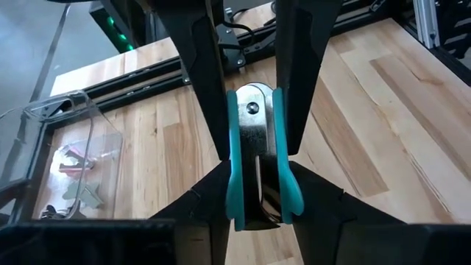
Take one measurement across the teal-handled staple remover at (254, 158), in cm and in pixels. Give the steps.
Physical size ≈ 5.6 cm
Endpoints: (241, 88), (268, 228)
Size in pixels = √((268 − 241)² + (228 − 88)²) = 143 px
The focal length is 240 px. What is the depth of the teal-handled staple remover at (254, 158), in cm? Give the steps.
Distance = focal length × physical size / size in pixels = 240 × 5.6 / 143 = 9.4 cm
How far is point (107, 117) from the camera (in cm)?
49.1
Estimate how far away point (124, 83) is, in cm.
51.6
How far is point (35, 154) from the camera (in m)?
0.451
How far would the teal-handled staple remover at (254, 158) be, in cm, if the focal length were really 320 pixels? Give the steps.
Distance = focal length × physical size / size in pixels = 320 × 5.6 / 143 = 12.5 cm
